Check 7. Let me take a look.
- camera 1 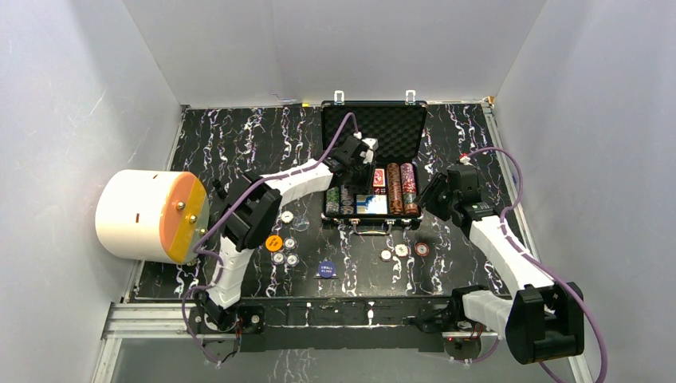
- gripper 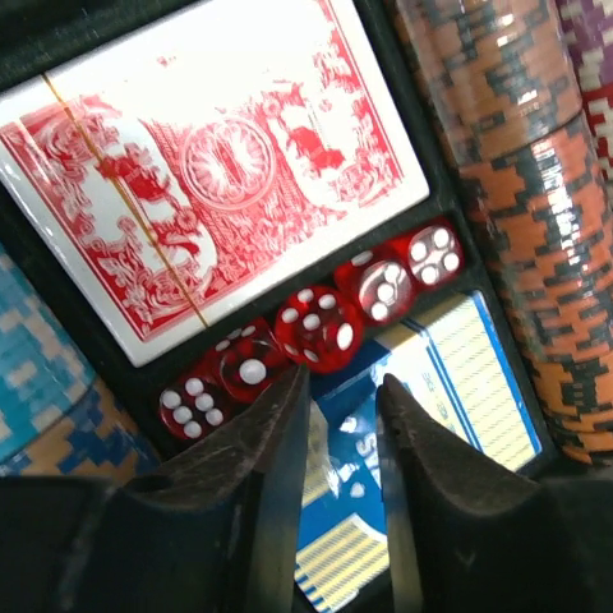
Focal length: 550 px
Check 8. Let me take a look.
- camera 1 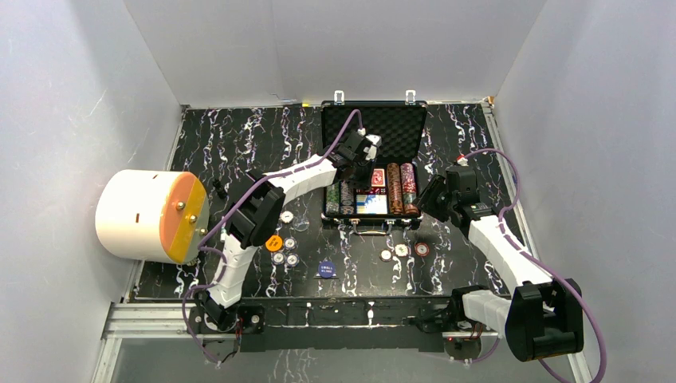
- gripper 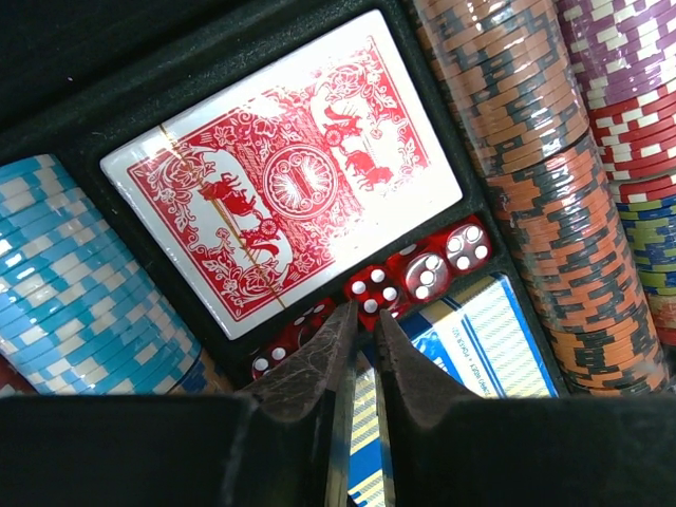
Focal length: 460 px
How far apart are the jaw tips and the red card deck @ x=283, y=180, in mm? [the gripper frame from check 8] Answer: It measures 49 millimeters.
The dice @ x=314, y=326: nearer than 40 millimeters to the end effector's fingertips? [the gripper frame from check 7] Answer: yes
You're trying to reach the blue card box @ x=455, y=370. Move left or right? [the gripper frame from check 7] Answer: Hmm, right.
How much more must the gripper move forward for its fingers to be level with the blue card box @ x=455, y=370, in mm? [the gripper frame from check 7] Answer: 10 millimeters or so.
